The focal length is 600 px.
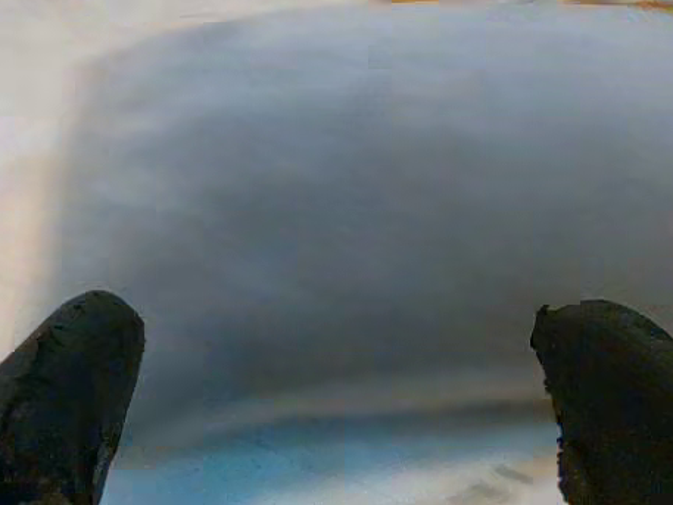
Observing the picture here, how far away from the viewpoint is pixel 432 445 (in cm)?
25.8

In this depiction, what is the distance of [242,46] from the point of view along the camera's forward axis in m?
0.22

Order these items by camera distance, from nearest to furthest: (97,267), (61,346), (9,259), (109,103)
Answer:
(61,346) → (97,267) → (109,103) → (9,259)

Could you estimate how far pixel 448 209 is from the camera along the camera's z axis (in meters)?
0.19

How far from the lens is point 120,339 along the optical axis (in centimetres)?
8.9

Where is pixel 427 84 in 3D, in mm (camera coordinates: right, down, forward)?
(30, -56, 202)

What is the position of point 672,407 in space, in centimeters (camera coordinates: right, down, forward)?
(4.0, 1.8, 7.2)

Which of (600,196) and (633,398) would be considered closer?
(633,398)

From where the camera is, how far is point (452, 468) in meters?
0.25

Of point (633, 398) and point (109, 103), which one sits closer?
point (633, 398)

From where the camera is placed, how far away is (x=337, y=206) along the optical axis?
0.18m

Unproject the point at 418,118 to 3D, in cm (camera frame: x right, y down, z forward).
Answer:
(2.6, -4.3, 19.4)

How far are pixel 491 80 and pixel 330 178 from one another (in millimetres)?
69

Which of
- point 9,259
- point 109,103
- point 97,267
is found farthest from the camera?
point 9,259

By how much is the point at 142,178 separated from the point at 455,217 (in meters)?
0.10

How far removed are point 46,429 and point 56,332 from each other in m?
0.02

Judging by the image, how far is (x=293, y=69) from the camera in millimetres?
206

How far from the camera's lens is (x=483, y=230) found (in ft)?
0.63

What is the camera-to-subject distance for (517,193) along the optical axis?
0.19 meters

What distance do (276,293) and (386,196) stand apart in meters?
0.04

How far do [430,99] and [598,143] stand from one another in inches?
2.25

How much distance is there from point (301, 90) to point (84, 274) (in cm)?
9.1

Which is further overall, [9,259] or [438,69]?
[9,259]
